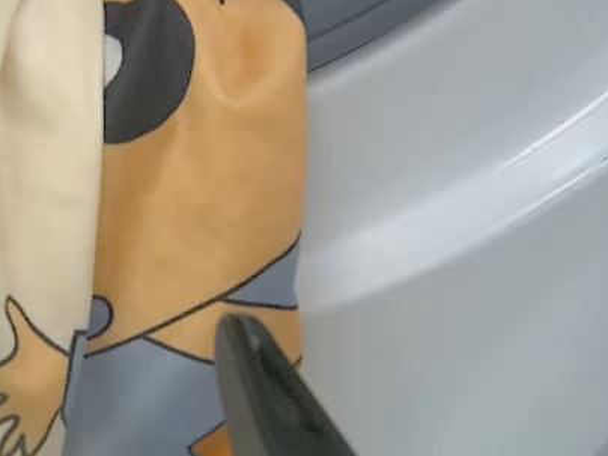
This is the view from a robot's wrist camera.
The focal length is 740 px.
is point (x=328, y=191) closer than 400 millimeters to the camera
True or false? True
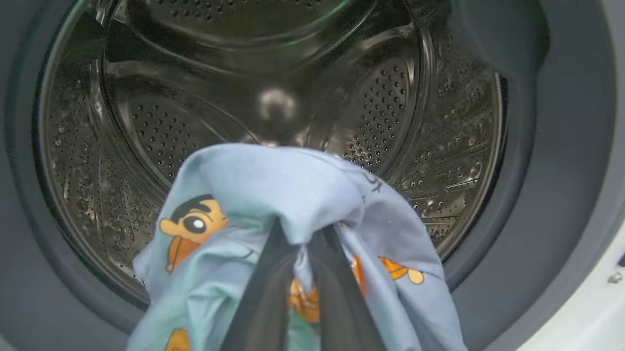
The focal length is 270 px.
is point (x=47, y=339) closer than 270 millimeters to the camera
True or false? True
